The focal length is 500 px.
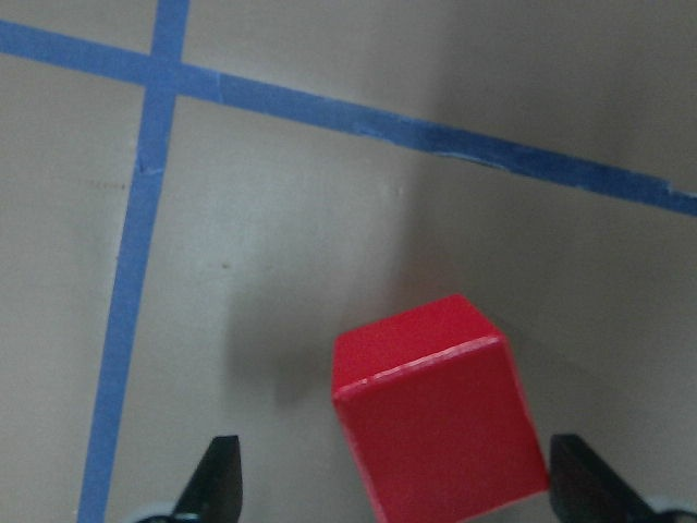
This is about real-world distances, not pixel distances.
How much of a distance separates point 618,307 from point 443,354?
0.283ft

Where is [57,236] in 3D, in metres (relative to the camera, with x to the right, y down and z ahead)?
(-0.101, -0.009, 0.172)

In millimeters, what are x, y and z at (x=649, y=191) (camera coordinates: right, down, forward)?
(103, -25, 175)

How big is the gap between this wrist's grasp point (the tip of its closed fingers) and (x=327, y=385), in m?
0.035

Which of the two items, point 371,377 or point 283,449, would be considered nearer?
point 371,377

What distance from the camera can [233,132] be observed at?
6.62 inches

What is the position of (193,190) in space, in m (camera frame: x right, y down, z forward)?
(-0.054, -0.025, 0.171)

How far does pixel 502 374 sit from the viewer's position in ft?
0.437

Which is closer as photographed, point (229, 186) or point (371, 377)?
point (371, 377)

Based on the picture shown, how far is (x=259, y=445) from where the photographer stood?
18.8cm

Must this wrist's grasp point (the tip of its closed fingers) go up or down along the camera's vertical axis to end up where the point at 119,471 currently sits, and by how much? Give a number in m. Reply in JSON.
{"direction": "down", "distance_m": 0.020}

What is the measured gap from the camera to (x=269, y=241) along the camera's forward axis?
0.175 meters

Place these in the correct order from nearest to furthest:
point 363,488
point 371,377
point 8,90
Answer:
1. point 371,377
2. point 8,90
3. point 363,488

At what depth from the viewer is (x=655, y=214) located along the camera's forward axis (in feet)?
0.579

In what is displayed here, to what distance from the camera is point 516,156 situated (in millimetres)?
172

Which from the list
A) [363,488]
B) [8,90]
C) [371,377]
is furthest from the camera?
[363,488]

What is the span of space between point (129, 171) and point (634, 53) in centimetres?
17.3

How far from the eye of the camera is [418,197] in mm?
173

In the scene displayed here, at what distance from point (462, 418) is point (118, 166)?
135 millimetres

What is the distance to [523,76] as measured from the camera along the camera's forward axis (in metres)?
0.167

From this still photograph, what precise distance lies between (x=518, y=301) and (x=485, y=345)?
0.054 metres

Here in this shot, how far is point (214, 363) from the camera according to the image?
18.2 centimetres

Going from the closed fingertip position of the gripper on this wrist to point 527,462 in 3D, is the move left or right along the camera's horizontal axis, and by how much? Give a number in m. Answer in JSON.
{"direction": "right", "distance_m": 0.035}

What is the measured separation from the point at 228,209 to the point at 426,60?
0.083 metres

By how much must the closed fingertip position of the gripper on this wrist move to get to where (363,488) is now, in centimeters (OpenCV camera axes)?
(-0.8, 2.8, 3.2)

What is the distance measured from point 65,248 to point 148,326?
0.125 feet
